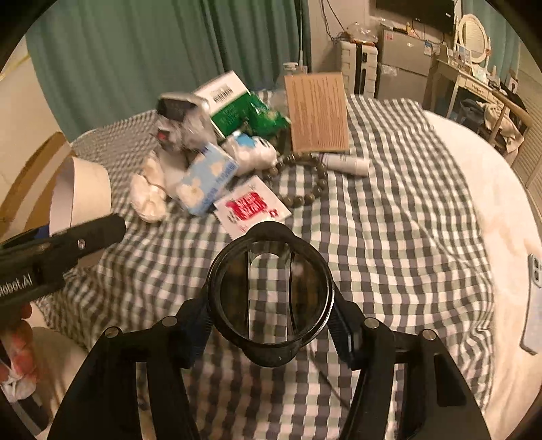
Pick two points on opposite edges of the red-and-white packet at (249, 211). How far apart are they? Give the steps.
Real size ≈ 6.5 cm
Edges: (225, 230), (274, 193)
Apparent size = sqrt((274 - 225)^2 + (230 - 193)^2) = 61 px
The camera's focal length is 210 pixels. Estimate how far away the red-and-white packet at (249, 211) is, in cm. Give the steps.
Distance from the camera = focal length * real size / apparent size = 210 * 6.5 / 61 = 22.4 cm
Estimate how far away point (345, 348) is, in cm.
6.8
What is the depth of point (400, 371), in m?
0.108
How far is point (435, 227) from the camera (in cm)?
17.9
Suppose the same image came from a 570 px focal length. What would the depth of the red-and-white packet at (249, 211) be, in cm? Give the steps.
Distance from the camera = focal length * real size / apparent size = 570 * 6.5 / 61 = 60.7 cm
